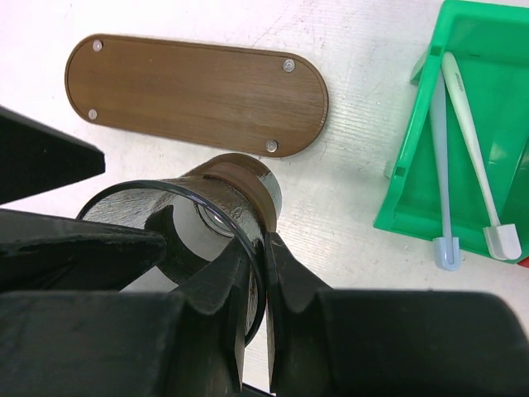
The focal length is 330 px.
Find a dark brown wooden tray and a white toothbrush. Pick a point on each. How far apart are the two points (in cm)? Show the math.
Dark brown wooden tray: pixel (190, 91), depth: about 33.8 cm
White toothbrush: pixel (471, 141), depth: about 26.8 cm
Offset across the image: about 25.7 cm
Depth offset = 33.8 - 26.8 = 7.0 cm
Straight-line distance = sqrt(offset across the image^2 + depth offset^2) = sqrt(25.7^2 + 7.0^2) = 26.6 cm
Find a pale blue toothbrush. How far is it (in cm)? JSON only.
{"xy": [440, 165], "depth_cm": 27.4}
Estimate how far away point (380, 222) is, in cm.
29.0
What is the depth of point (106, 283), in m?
0.106
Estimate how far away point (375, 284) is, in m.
0.336
